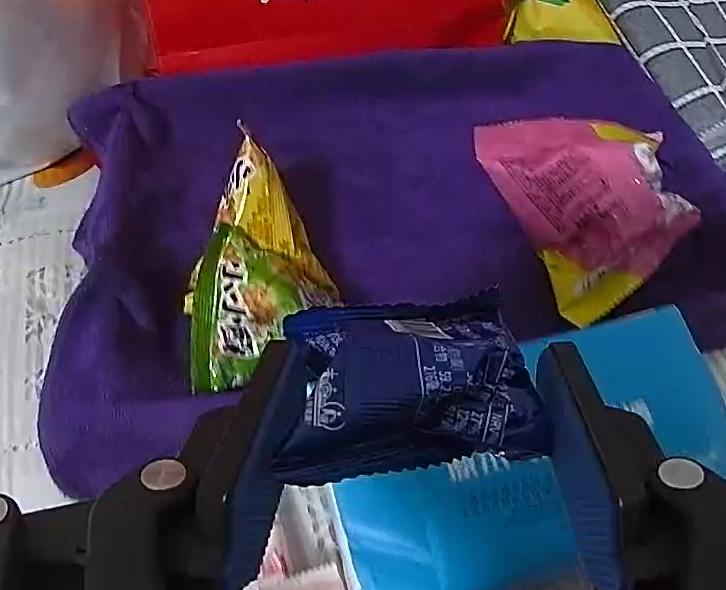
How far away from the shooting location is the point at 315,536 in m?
0.239

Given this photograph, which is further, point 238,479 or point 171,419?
point 171,419

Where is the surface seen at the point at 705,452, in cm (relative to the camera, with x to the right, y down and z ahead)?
(12.3, 6.2, 19.7)

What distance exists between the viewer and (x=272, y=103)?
35.0 centimetres

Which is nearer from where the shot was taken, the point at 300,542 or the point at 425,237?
the point at 300,542

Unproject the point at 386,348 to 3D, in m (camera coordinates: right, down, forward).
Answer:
(0.004, 0.009, 0.105)

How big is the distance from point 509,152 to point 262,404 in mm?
225

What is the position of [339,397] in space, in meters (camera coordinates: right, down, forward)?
(-0.004, 0.017, 0.099)

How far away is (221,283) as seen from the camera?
0.815 feet

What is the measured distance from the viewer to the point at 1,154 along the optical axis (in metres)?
0.306

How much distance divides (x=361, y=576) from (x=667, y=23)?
0.389m

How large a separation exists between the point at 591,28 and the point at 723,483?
1.264 ft

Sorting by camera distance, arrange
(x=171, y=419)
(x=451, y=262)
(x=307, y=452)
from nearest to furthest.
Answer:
1. (x=307, y=452)
2. (x=171, y=419)
3. (x=451, y=262)

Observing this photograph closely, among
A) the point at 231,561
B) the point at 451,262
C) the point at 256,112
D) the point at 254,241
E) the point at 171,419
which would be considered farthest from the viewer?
the point at 256,112

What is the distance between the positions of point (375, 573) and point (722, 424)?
138mm

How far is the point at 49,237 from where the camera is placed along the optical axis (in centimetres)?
31.1

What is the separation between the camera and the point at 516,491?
0.191 metres

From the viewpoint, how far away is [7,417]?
10.08 inches

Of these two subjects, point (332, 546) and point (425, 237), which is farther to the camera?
point (425, 237)

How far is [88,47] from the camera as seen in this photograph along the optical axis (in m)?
0.306

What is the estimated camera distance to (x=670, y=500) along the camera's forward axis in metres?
0.068

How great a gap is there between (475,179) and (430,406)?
26.0 cm

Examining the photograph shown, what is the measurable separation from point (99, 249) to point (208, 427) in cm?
19.9
